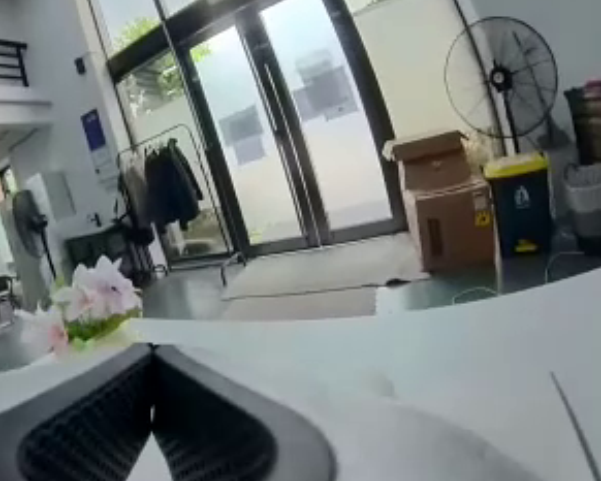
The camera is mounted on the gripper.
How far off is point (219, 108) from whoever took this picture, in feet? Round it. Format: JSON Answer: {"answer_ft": 9}
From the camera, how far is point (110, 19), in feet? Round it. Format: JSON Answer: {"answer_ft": 9}
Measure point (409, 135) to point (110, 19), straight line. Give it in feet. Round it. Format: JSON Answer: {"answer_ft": 12}
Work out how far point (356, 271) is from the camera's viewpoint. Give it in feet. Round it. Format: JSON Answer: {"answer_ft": 8}
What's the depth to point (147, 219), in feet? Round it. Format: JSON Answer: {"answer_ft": 9}
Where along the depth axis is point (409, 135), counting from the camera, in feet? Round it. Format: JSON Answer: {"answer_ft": 9}
